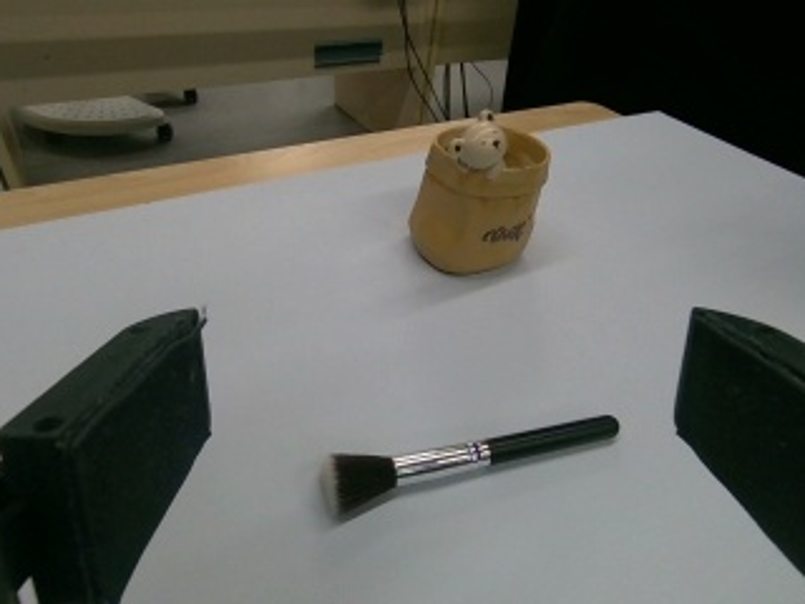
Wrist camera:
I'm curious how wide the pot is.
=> 2.9in.
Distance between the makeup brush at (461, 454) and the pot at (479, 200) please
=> 6.2in.
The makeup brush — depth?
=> 9.7in.
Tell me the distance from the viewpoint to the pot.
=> 13.1in.
